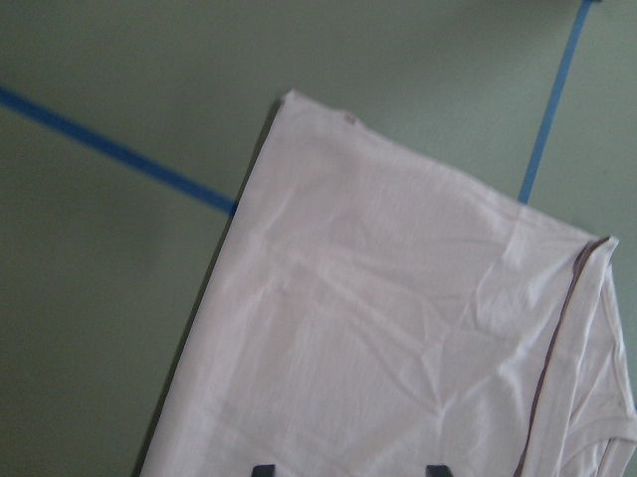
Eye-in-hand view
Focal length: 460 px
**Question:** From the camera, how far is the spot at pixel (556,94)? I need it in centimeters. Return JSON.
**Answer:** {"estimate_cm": 39.7}

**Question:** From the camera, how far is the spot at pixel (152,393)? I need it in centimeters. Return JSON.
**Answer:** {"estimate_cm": 26.7}

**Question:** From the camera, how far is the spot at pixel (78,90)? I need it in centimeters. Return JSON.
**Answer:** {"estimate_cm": 27.1}

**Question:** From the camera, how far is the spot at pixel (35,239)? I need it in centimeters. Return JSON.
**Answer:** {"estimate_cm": 25.6}

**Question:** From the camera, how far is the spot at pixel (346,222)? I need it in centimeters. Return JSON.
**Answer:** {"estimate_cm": 31.9}

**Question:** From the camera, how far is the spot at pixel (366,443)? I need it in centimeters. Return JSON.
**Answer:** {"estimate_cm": 30.6}

